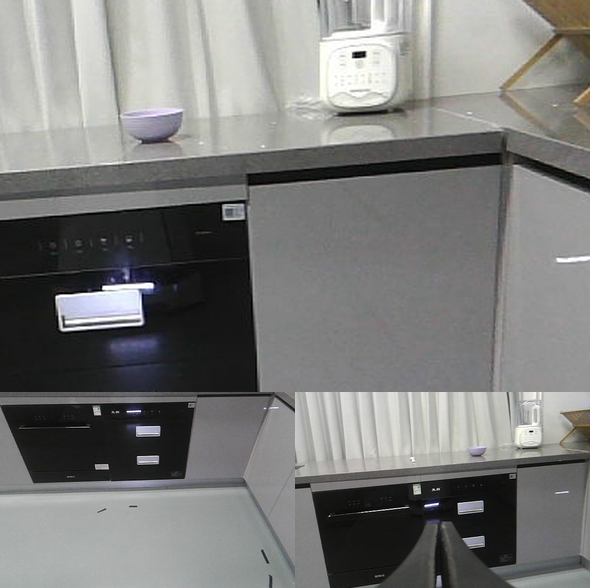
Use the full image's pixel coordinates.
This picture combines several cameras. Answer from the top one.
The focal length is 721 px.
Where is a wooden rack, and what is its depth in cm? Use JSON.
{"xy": [586, 19], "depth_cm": 154.9}
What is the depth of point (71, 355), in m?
1.420
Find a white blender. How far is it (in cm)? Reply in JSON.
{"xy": [367, 39], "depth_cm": 157.7}
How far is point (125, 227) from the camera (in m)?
1.338
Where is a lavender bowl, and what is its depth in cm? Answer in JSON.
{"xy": [151, 122], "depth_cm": 146.0}
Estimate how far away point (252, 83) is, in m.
1.866
